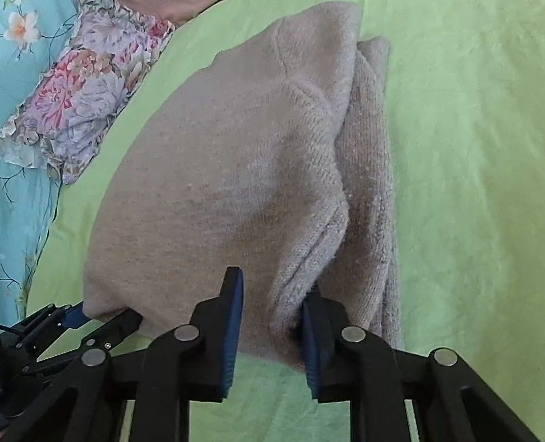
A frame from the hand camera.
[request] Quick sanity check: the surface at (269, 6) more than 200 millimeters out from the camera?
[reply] Yes.
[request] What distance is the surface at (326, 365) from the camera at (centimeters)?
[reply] ~7.5 centimeters.
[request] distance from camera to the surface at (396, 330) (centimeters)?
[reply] ~12.0 centimeters.
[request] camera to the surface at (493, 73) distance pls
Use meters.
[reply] ~0.154 meters.
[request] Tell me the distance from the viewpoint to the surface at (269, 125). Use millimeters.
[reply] ~158 millimeters.
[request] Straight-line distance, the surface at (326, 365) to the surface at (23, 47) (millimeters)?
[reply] ~746 millimeters.
